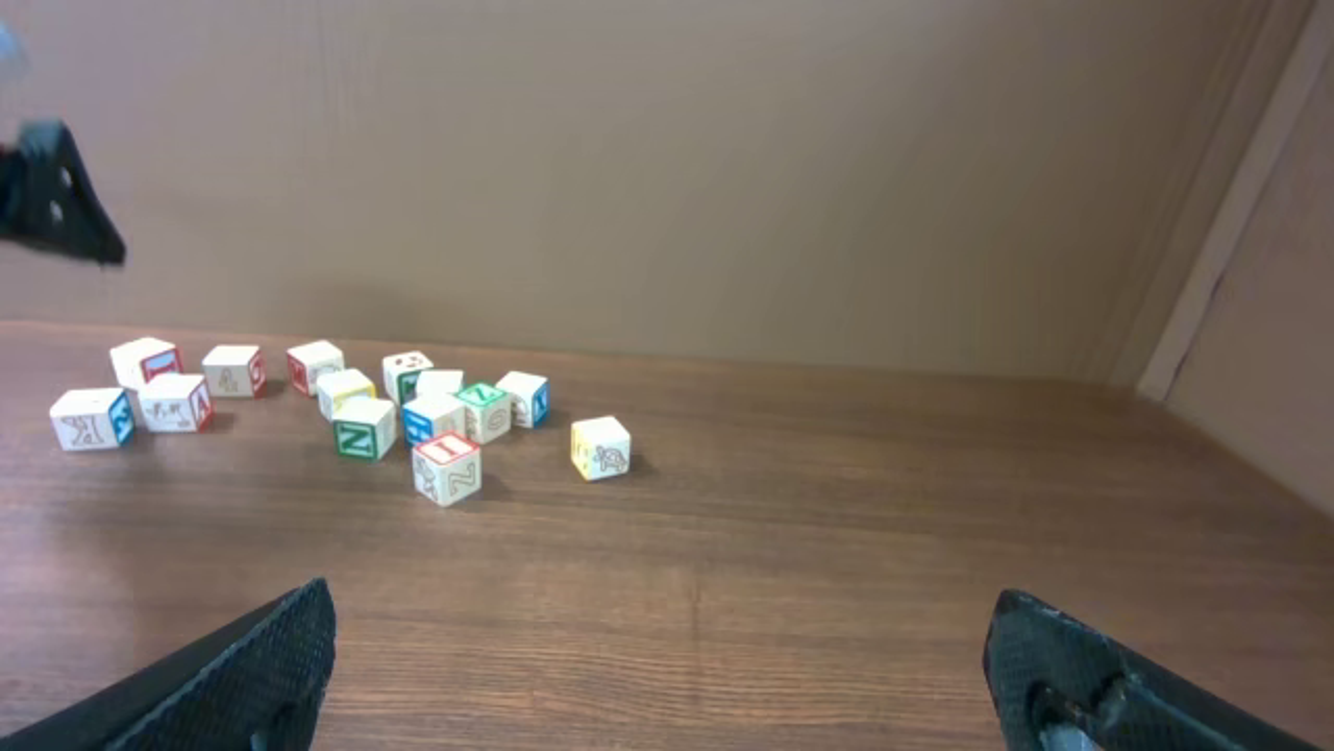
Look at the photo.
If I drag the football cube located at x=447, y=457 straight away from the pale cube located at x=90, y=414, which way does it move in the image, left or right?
right
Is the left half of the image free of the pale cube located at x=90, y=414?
no
